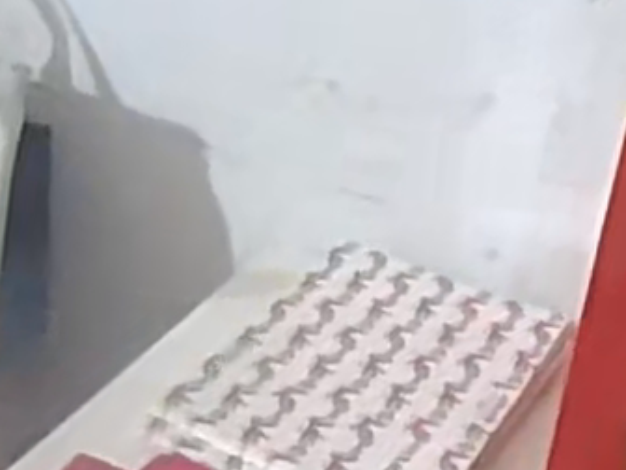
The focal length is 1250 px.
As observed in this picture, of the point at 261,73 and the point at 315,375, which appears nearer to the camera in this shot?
the point at 315,375

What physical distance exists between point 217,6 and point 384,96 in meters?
0.15

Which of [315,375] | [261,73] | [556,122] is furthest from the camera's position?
[261,73]

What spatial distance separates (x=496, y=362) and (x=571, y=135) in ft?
0.57

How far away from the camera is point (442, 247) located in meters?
0.94

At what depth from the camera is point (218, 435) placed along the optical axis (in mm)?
710

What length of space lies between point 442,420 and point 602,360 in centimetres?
14.4

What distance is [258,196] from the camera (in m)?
1.00

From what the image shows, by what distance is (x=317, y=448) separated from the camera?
71.2 cm

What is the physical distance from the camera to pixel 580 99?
87.2 cm

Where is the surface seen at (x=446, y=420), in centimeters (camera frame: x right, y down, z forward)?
(8.0, 11.2, 75.6)

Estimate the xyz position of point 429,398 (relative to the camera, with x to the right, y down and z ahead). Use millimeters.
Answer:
(72, 101, 773)

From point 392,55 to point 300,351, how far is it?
256 mm

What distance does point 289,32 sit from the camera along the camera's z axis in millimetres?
967

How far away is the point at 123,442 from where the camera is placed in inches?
27.82

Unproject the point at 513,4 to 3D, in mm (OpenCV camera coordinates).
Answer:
(139, -160, 880)

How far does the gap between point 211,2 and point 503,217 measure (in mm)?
283

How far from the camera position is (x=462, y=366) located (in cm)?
81.0

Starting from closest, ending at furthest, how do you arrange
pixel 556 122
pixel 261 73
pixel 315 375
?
pixel 315 375 < pixel 556 122 < pixel 261 73

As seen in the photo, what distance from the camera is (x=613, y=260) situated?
2.047ft

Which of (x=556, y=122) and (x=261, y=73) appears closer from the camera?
(x=556, y=122)

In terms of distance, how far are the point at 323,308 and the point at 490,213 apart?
0.509 feet
